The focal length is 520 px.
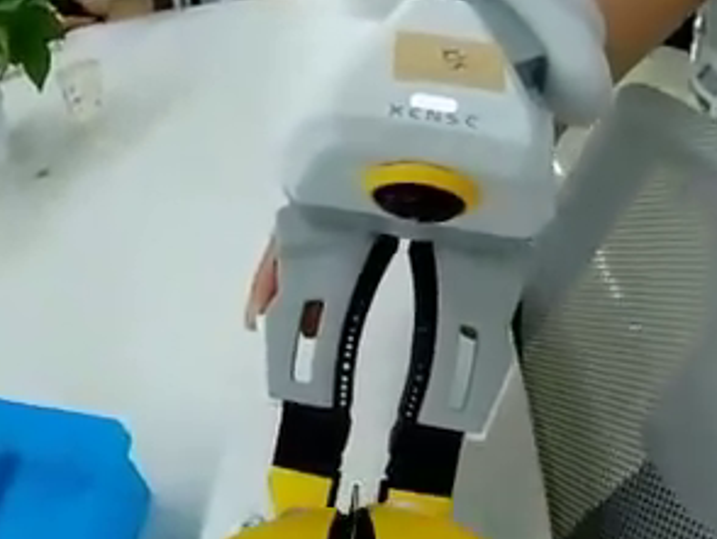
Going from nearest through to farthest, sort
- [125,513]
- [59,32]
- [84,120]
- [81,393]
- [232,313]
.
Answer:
[125,513] → [81,393] → [232,313] → [59,32] → [84,120]

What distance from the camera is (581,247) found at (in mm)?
301

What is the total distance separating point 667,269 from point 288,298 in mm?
204

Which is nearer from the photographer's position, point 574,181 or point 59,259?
point 574,181

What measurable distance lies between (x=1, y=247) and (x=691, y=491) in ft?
1.860

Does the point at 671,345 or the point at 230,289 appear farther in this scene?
the point at 230,289

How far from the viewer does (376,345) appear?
0.306 metres

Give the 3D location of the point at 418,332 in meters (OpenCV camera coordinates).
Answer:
(0.020, 0.021, 0.166)

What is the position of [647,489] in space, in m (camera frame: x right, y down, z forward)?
(0.151, 0.113, 0.218)

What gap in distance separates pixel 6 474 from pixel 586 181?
15.30 inches

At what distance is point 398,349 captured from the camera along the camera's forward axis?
0.303 m

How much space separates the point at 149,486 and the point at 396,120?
222 mm

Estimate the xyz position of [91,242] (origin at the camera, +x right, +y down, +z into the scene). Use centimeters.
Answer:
(-23.3, -2.4, 40.5)

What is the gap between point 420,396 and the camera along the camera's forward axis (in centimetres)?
15.6

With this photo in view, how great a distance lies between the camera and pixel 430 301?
16.4cm

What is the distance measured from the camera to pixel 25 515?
0.205 m

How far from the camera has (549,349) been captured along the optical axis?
1.008ft

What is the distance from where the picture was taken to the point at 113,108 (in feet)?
2.248

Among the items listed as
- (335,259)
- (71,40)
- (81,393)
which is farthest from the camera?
(71,40)

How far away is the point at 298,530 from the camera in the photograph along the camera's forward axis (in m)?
0.097

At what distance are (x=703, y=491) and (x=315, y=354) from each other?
201 millimetres

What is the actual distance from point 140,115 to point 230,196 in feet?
1.011

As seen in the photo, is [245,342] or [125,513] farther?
[245,342]
